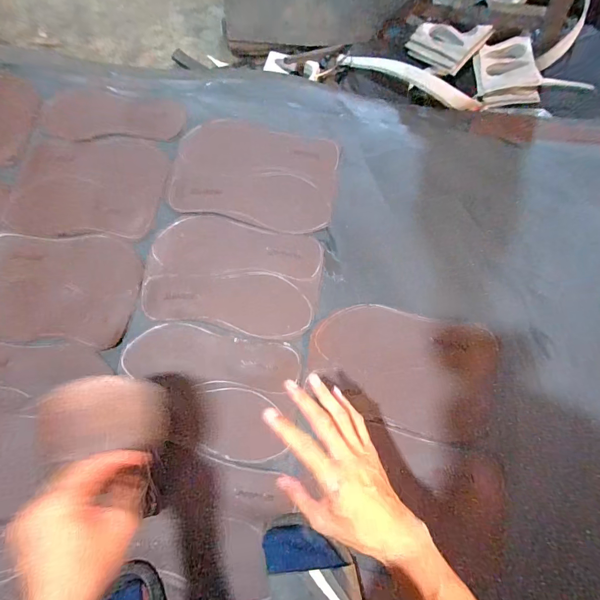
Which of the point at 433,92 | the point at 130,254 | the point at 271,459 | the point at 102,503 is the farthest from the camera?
the point at 433,92

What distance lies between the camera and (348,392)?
0.52 metres

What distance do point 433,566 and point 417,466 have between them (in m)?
0.16

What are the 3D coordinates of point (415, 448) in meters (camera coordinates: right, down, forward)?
(0.157, 0.202, 0.493)

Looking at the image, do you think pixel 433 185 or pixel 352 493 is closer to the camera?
pixel 352 493

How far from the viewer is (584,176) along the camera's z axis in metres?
0.56

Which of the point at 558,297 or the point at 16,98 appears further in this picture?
the point at 16,98

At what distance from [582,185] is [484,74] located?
28.1 cm

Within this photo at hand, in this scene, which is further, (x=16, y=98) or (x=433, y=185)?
(x=16, y=98)

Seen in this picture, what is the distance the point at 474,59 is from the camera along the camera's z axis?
2.243ft

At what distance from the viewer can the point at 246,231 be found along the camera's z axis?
561mm

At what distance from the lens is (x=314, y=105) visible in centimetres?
60.8

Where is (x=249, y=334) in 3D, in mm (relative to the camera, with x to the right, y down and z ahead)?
(-75, 51, 538)

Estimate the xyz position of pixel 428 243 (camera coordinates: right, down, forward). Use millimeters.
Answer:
(198, -86, 557)

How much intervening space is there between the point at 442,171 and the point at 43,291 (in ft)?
2.16

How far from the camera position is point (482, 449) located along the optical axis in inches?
19.24

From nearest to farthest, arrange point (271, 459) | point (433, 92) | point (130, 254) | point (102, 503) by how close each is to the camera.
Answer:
point (102, 503) < point (271, 459) < point (130, 254) < point (433, 92)

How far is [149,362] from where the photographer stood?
0.53 m

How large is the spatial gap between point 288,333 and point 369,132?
364 mm

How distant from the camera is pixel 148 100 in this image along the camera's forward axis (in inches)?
24.68

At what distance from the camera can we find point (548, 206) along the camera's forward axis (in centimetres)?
54.7

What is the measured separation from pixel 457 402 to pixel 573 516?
0.18 m

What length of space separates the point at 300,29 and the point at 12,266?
0.71 metres
